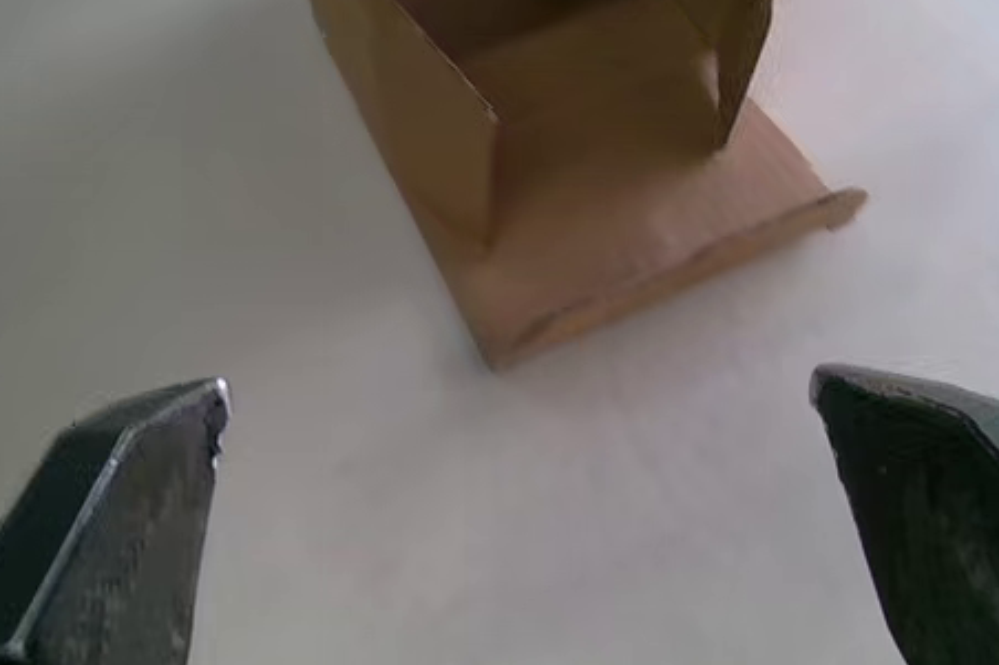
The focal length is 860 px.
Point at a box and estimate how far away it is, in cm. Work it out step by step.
Pixel: (593, 89)
Edges: (358, 103), (767, 17)
Size in pixels = sqrt((767 - 358)^2 + (103 - 17)^2) = 418 px
Actual size ≈ 10.1 cm
Distance from the camera = focal length * actual size / size in pixels = 860 * 10.1 / 418 = 20.8 cm
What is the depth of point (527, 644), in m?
0.16
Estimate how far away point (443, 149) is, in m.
0.19
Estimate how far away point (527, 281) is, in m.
0.20
